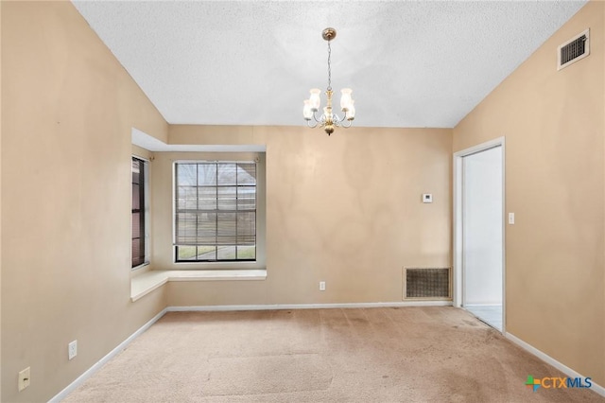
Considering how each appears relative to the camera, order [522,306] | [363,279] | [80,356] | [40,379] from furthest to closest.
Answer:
[363,279] > [522,306] > [80,356] > [40,379]

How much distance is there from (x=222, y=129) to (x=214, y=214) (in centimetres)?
133

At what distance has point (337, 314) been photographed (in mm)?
3668

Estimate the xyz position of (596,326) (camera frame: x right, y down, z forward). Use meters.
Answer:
(2.22, 0.95, 2.13)

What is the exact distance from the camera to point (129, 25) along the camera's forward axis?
2297 millimetres

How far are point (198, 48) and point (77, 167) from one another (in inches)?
56.3

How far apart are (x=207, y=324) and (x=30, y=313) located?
1824mm

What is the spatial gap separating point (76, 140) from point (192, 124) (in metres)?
1.75

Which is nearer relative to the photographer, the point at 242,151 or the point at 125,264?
the point at 125,264

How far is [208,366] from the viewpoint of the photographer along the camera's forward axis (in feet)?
8.10

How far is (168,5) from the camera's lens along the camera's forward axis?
7.07ft

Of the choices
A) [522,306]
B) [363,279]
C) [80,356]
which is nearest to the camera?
[80,356]

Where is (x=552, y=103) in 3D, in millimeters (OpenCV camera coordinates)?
(2216, -867, 2498)

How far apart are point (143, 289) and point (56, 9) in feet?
8.72

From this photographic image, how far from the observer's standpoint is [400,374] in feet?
7.71

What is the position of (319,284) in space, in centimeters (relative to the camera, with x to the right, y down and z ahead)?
(23, 114, 387)

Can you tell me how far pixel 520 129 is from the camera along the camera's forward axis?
2.84 meters

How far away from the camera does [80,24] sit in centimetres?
220

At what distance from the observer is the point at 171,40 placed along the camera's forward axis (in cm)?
245

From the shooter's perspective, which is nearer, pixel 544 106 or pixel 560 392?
pixel 560 392

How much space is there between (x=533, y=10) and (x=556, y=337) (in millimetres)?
2741

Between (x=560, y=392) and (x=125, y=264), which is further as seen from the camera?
(x=125, y=264)

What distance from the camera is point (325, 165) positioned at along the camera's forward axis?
3.89 meters
